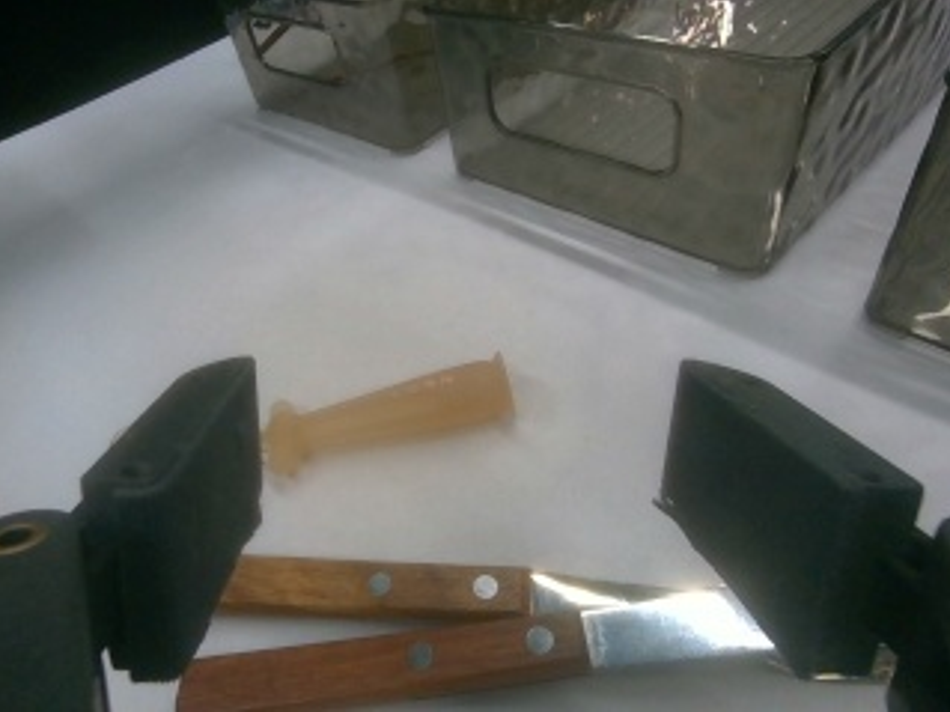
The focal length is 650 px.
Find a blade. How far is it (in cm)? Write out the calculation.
Position in the image: (686, 627)
Edge pixels: (674, 593), (679, 658)
Apparent size = √((679 - 674)² + (658 - 593)²) = 65 px
Actual size ≈ 1.3 cm
Distance from the camera = focal length · actual size / apparent size = 650 · 1.3 / 65 = 13.0 cm
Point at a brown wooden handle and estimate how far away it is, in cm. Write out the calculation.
Position in the image: (311, 585)
Edge pixels: (374, 614), (376, 563)
Apparent size = √((376 - 374)² + (614 - 563)²) = 51 px
Actual size ≈ 1.2 cm
Distance from the camera = focal length · actual size / apparent size = 650 · 1.2 / 51 = 15.3 cm
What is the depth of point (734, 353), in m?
0.20
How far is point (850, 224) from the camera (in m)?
0.23
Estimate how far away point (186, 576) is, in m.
0.07
